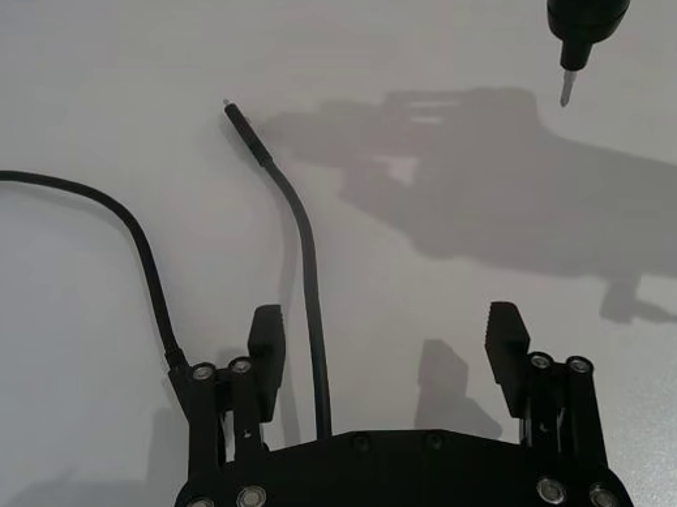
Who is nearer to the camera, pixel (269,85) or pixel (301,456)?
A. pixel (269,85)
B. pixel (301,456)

B.

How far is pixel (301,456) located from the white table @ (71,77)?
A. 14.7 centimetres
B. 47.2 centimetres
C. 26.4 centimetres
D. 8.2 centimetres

C.

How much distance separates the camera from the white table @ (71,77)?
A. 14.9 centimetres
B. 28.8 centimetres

B.

